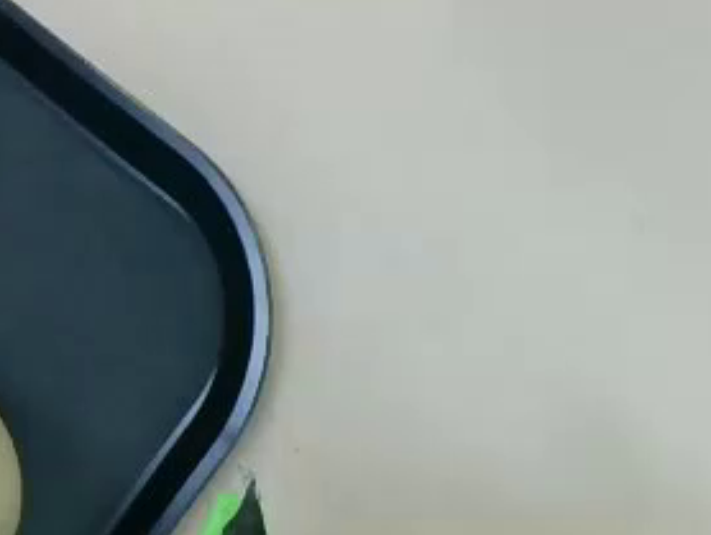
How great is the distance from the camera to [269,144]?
25.8cm

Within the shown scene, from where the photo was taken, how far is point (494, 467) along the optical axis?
9.64 inches

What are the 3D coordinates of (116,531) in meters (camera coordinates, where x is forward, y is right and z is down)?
(0.242, -0.067, 0.071)

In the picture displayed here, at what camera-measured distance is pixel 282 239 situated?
25.5cm

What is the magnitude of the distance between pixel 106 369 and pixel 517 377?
112 millimetres

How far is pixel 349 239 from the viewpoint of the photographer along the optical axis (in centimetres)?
25.4

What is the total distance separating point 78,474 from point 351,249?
0.320ft

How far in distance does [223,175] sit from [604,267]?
0.11m

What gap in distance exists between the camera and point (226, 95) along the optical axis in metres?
0.26

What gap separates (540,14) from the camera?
0.26 metres

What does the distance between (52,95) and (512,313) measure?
0.15m

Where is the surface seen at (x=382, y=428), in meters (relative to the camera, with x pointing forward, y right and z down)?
(0.247, 0.007, 0.043)

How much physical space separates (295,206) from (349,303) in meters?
0.03

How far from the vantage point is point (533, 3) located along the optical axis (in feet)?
0.86

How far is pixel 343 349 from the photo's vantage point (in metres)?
0.25

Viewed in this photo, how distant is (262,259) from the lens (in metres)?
0.24

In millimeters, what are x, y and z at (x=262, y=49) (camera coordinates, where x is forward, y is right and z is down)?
(262, -28, -62)

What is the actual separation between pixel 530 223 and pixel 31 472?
0.15 meters
